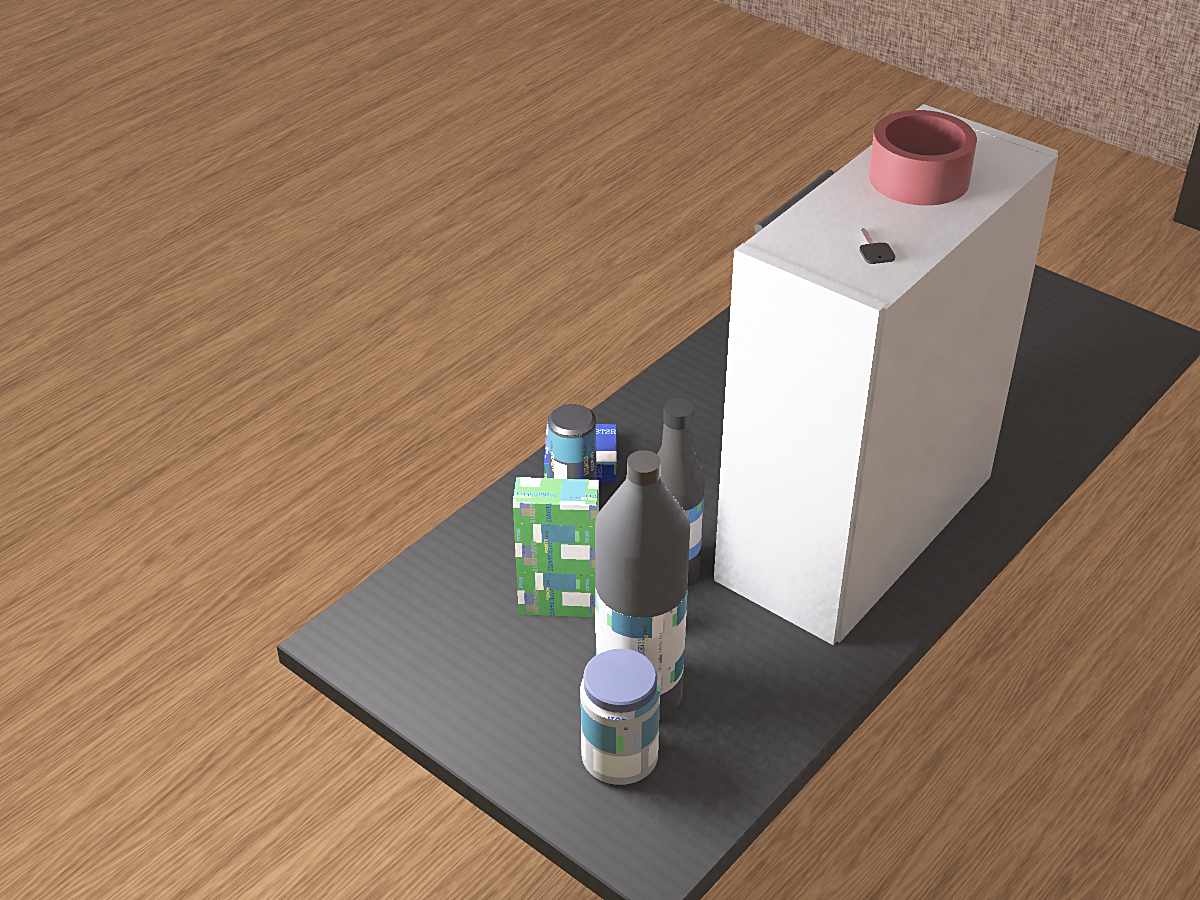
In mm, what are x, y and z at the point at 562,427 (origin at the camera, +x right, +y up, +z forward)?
(-41, 24, 1730)

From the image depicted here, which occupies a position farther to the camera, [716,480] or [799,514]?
[716,480]

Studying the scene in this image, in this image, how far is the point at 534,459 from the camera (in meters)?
1.89

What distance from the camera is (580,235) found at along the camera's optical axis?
3.89m

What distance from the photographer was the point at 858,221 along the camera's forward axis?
1496mm

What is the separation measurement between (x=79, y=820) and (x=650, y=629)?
1482mm

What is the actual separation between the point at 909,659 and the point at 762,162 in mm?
2672

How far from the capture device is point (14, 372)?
137.45 inches

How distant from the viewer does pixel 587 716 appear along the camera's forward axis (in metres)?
1.49

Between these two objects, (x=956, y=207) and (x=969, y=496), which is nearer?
(x=956, y=207)

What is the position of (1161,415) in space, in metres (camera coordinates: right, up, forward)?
(1.186, 0.073, 3.367)

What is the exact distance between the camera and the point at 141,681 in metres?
2.82

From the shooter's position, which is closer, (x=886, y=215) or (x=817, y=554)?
(x=886, y=215)

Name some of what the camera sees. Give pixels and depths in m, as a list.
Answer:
- box (555,545): 1.633 m
- key (875,250): 1.454 m

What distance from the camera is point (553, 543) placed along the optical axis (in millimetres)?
1631

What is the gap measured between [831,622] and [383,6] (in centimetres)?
364.9

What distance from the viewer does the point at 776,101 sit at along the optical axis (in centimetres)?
439.2

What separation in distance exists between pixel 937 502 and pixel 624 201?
2.38 meters
